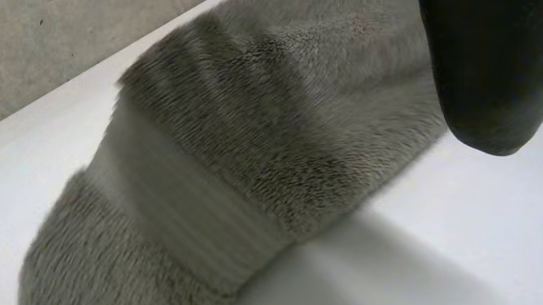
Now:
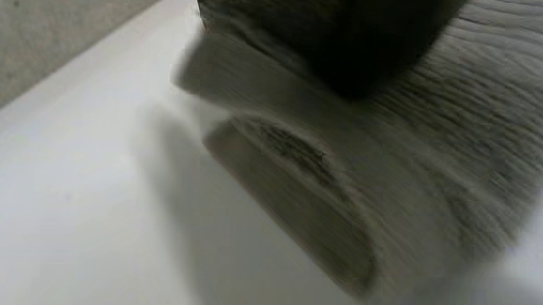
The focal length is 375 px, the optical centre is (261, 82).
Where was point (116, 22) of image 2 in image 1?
[124, 41]
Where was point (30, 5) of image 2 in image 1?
[52, 23]
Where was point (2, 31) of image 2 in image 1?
[27, 44]
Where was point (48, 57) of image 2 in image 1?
[63, 68]
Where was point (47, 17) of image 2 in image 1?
[66, 34]
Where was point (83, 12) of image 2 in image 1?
[96, 32]
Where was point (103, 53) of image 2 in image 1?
[111, 70]
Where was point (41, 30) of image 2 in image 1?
[60, 45]
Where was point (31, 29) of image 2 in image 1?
[52, 43]
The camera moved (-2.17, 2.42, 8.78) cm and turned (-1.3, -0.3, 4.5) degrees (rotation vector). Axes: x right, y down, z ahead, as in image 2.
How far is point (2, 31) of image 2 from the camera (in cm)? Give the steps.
Match in image 1: (27, 44)
Lens distortion: small
With the camera's turn undone = (27, 44) rotated by (1.3, 0.3, -4.5) degrees = (27, 54)
Parallax in x = 27 - 2 = 25 px
Pixels from centre = 27 - 261 = -234 px
Depth = (focal length · move right - pixels from centre · move ahead) / parallax = (375 · (-2.17) - (-234) · 8.78) / 25 = (-813.75 - (-2054.52)) / 25 = 1240.77 / 25 = 49.6 cm
